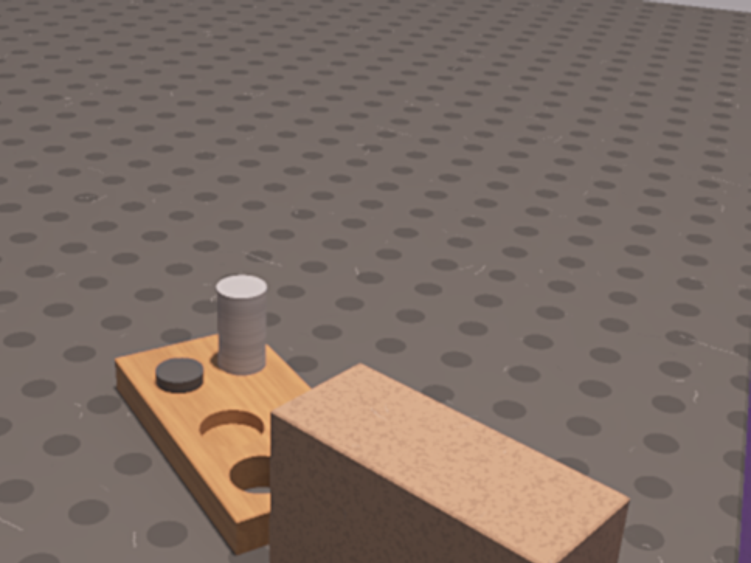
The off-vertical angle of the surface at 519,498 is 90°.
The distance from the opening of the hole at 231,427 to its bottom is 0.8 cm.
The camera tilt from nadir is 63°.
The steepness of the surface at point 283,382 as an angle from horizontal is 0°.
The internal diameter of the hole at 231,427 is 2.8 cm.
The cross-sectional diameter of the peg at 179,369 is 2.2 cm.
